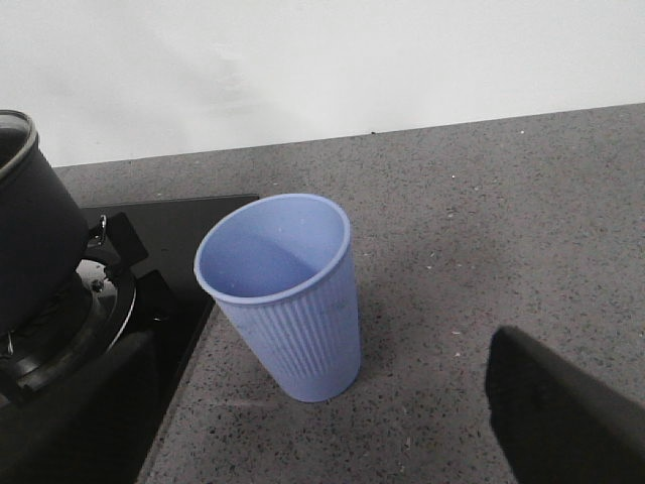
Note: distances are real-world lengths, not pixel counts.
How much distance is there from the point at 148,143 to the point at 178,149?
37mm

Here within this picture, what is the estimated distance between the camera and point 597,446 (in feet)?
0.244

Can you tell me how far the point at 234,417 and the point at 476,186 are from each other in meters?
0.267

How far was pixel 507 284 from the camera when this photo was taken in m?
0.333

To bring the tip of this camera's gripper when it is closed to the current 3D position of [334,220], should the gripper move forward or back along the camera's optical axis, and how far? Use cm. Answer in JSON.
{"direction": "forward", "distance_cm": 14.8}

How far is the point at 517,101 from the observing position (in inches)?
18.77

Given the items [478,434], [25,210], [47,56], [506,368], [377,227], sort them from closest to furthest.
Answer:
1. [506,368]
2. [478,434]
3. [25,210]
4. [377,227]
5. [47,56]

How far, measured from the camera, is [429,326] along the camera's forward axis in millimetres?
321

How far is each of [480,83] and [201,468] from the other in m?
0.399

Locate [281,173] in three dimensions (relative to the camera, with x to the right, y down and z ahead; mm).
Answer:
(-46, -59, 502)

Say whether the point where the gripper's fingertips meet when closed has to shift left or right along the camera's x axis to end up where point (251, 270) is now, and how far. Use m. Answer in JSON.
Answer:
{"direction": "left", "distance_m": 0.045}

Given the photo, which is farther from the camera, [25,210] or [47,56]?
[47,56]

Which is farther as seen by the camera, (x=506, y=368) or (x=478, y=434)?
(x=478, y=434)

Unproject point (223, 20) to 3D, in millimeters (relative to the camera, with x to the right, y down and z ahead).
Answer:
(-100, -204, 481)

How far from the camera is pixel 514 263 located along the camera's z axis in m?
0.346

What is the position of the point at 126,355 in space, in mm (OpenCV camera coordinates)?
(-40, 24, 98)

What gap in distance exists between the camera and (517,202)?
0.395 metres

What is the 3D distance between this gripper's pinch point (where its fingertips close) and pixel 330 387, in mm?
178

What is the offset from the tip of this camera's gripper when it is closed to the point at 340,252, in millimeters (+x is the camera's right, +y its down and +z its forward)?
(6, -22, 117)

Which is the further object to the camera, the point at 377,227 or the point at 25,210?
the point at 377,227

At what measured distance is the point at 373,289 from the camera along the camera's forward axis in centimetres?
35.6

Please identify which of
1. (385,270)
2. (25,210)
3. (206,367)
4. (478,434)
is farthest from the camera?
(385,270)

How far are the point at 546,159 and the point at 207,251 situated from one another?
1.013 ft

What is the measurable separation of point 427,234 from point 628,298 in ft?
0.460

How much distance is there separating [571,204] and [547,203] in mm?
17

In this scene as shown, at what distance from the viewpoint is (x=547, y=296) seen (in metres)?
0.318

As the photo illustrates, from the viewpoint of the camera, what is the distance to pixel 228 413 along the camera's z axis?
0.304 m
